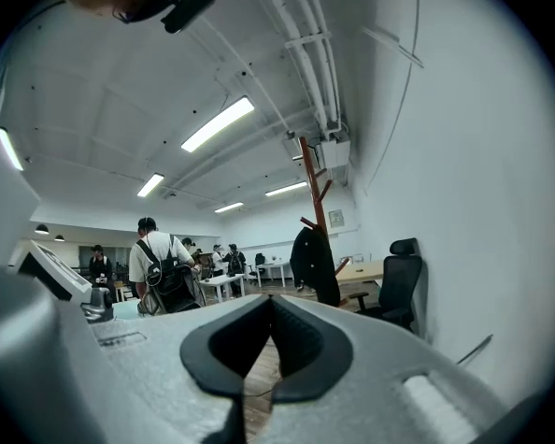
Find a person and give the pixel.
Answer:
[161, 256]

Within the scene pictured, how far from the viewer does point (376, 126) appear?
4.397 feet

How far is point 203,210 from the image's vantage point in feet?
16.978

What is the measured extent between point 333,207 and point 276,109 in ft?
11.882

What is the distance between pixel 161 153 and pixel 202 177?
1154 mm

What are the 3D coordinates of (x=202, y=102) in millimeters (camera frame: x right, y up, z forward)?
(-1208, 1960, 1717)

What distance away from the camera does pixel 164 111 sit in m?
1.618

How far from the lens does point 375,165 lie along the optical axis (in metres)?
1.814

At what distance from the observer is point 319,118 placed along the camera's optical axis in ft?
5.887

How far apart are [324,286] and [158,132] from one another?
3.489m

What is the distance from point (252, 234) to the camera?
215.46 inches

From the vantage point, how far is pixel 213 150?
109.93 inches

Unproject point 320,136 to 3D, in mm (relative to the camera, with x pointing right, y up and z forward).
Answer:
(805, 1613, 2363)

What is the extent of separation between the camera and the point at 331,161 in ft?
8.981

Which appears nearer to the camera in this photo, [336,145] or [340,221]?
[336,145]

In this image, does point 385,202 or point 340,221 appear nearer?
point 385,202

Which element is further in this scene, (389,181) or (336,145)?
(336,145)

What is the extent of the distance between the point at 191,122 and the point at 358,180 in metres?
3.801

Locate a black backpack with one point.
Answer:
(168, 278)
